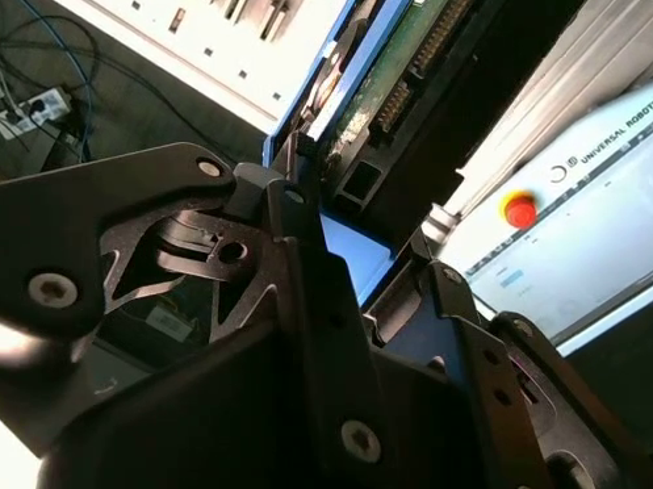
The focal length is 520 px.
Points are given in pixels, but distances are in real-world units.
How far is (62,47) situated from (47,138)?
0.255 metres

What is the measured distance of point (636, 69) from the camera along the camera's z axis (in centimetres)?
49.1

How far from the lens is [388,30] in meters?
0.141

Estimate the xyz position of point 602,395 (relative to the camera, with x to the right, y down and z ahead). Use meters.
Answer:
(0.944, 0.514, 1.834)

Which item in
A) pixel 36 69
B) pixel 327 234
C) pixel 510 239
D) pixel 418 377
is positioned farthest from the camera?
pixel 36 69

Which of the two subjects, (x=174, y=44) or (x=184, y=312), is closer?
(x=174, y=44)

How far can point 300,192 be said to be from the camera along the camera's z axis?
0.399 feet

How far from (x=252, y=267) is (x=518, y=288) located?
0.535 m

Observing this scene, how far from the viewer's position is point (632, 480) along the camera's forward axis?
3.75 inches

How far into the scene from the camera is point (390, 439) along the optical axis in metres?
0.073

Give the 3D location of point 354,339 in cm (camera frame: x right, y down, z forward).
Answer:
(0.4, 1.5, 8.5)

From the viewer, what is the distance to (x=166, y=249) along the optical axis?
107 millimetres

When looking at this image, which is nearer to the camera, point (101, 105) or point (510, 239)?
point (510, 239)

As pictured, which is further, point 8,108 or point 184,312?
point 184,312

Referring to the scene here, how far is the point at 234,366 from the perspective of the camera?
0.251ft

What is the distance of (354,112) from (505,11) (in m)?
0.046

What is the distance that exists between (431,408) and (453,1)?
0.287 feet

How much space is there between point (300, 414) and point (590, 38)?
1.712 feet

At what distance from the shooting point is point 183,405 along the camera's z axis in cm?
6.7

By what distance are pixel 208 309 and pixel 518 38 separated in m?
1.685

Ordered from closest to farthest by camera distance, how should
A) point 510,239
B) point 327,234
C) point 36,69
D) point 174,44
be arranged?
1. point 327,234
2. point 174,44
3. point 510,239
4. point 36,69

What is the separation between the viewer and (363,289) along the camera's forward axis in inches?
5.62

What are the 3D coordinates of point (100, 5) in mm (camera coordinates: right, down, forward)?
(-217, -230, 479)
